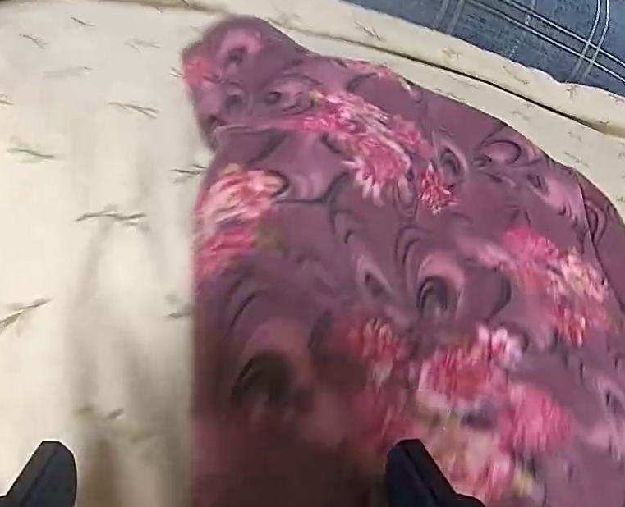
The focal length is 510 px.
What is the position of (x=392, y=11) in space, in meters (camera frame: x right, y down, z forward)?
(0.067, -0.189, 0.360)

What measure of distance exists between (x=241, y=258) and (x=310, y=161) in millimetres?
45

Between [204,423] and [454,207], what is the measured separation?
0.120 metres

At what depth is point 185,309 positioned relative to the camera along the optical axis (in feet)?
0.527

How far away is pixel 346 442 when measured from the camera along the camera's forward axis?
111 millimetres

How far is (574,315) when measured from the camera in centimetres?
16.8

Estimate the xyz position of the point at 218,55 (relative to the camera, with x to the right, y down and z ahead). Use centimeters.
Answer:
(-3.6, -8.4, 19.8)

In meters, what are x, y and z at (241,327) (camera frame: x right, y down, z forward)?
(-0.017, 0.018, 0.119)

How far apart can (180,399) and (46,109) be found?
15.2 cm

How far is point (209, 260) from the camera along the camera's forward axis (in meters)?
0.137

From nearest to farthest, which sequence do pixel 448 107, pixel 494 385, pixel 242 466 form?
pixel 242 466
pixel 494 385
pixel 448 107

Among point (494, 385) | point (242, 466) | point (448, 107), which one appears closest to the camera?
point (242, 466)

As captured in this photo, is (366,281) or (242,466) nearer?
(242,466)

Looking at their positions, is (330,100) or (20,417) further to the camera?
(330,100)

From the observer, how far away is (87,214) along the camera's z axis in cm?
17.2

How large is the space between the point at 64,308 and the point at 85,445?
0.046 metres

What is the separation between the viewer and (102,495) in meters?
0.120

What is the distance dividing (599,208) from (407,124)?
102mm

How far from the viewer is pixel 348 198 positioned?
15.7 centimetres

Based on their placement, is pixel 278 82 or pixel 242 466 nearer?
pixel 242 466

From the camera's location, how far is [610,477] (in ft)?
0.432

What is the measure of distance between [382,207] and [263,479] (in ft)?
0.310

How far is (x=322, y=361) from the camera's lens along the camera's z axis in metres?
0.120
